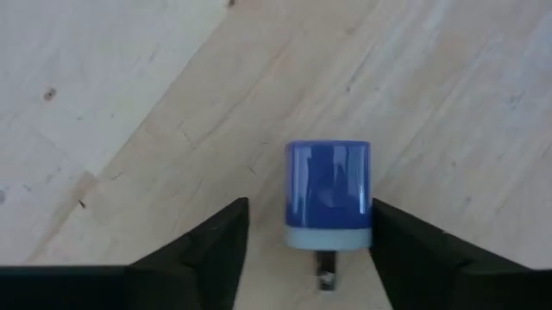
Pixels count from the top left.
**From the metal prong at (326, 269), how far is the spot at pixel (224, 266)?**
52mm

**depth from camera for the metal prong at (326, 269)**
111mm

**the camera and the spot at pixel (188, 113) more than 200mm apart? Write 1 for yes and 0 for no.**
0

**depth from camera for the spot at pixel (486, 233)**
116mm

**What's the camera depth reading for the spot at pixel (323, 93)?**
116mm

